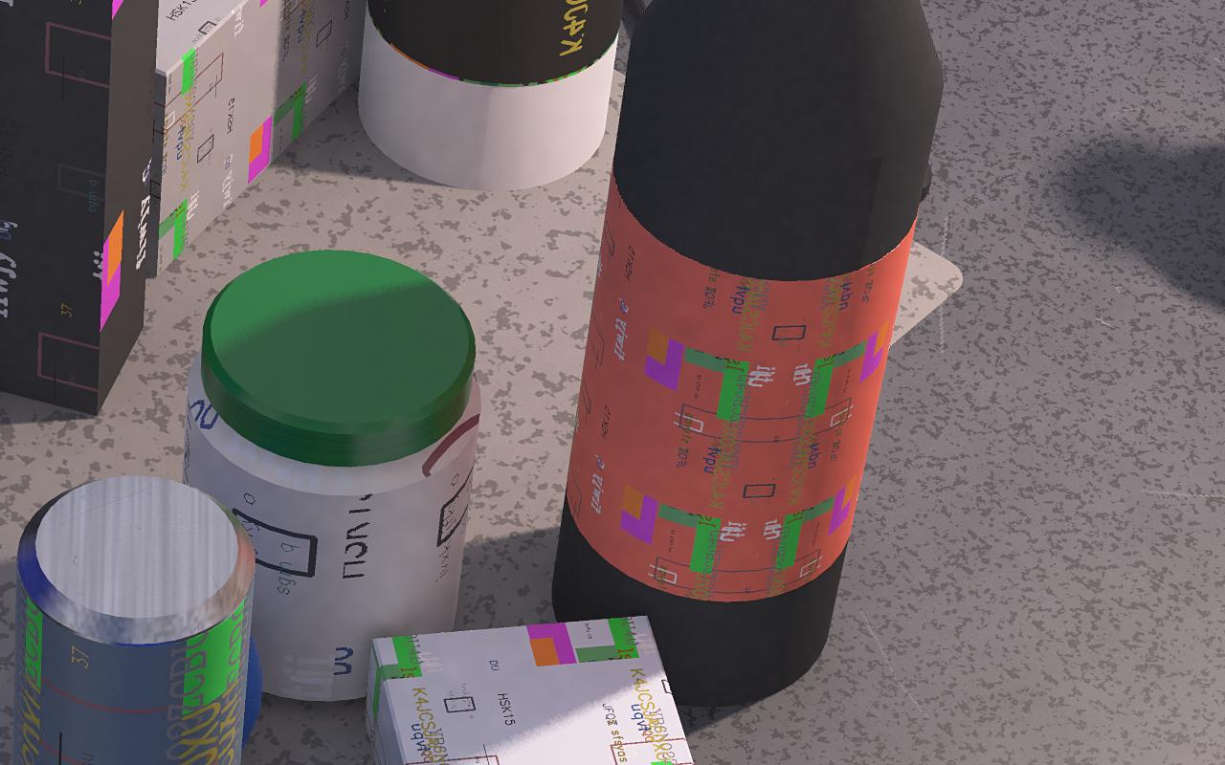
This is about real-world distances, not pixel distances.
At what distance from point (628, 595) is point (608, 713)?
4.1cm

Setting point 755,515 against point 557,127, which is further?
point 557,127

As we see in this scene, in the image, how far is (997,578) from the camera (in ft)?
3.744

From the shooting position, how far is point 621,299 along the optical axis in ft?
3.350

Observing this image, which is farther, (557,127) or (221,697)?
(557,127)

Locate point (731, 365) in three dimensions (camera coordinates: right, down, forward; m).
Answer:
(0.029, -0.004, 1.011)

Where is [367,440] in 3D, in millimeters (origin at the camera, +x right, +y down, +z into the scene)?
(-60, 14, 1014)

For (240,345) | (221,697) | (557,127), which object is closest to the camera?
(221,697)

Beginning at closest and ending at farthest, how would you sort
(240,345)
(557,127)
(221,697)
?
1. (221,697)
2. (240,345)
3. (557,127)

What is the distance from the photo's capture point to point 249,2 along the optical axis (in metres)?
1.173

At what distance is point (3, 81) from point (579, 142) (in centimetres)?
22.3

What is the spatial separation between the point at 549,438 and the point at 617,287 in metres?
0.148

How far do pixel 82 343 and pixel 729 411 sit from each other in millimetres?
206

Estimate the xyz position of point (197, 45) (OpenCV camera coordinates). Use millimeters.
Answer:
(-115, -94, 1154)

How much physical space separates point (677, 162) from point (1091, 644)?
22.3 cm

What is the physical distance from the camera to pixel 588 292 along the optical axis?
3.969 ft

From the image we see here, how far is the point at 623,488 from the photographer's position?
1.053m

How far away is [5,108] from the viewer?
1082 millimetres

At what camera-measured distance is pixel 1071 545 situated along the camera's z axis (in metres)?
1.154

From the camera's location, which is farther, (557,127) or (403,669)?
(557,127)

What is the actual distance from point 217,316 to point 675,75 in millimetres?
140

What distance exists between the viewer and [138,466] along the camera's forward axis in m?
1.136

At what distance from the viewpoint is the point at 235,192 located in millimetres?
1220
